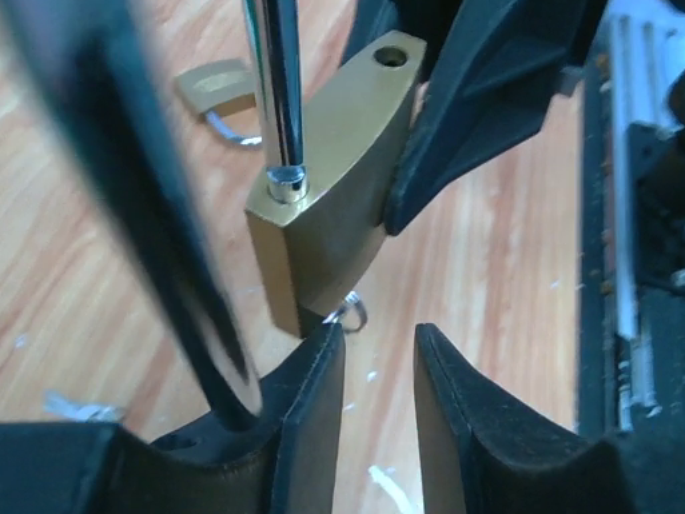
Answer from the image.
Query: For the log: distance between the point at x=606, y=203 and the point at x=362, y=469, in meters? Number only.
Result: 0.337
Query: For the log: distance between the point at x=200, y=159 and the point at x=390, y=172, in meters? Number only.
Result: 0.366
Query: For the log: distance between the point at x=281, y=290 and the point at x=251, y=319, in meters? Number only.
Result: 0.275
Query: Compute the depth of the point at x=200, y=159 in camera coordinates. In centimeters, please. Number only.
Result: 46.6
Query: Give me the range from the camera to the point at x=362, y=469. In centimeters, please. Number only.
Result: 33.8
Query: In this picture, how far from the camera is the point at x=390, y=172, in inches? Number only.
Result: 5.0
